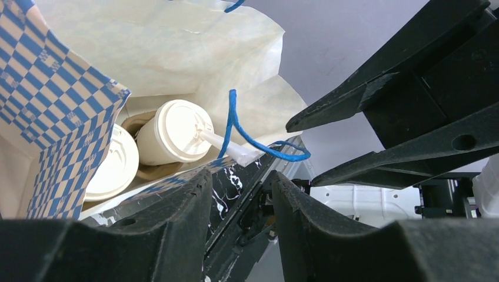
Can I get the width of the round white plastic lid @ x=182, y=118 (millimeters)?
85 millimeters
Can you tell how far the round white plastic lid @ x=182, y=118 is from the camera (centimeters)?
34.5 centimeters
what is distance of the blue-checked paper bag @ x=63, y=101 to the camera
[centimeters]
18.1 centimeters
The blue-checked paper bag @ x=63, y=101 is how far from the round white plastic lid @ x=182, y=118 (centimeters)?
17.0 centimeters
